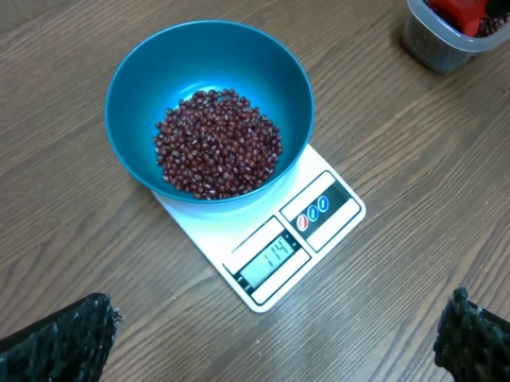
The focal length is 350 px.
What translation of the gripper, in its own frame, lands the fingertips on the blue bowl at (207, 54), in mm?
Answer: left 72, then up 46, then forward 280
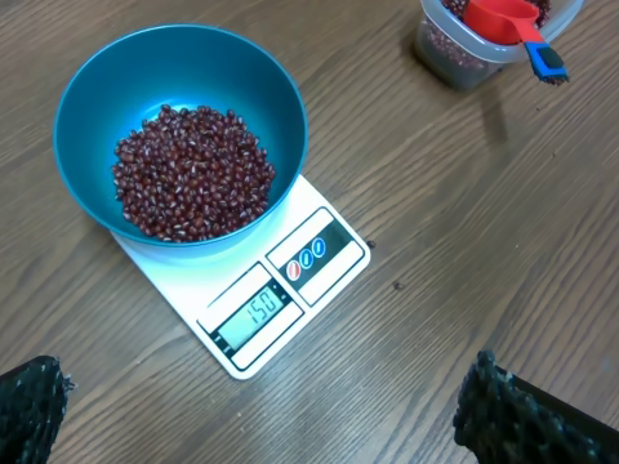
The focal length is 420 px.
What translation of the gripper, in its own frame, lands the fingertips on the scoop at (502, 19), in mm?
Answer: right 211, then up 81, then forward 354
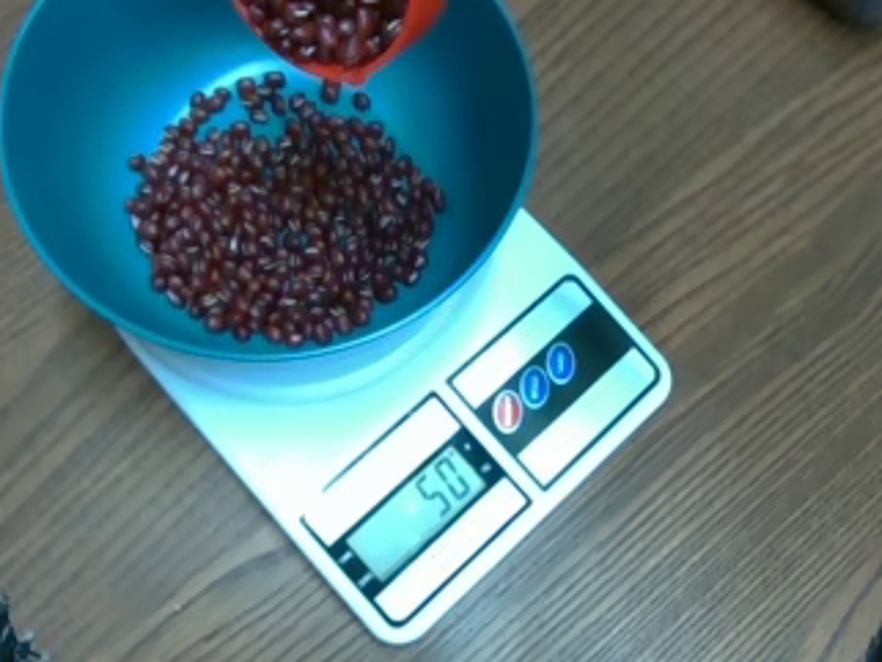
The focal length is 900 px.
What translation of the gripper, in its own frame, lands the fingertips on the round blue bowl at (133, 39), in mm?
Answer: left 117, then up 26, then forward 261
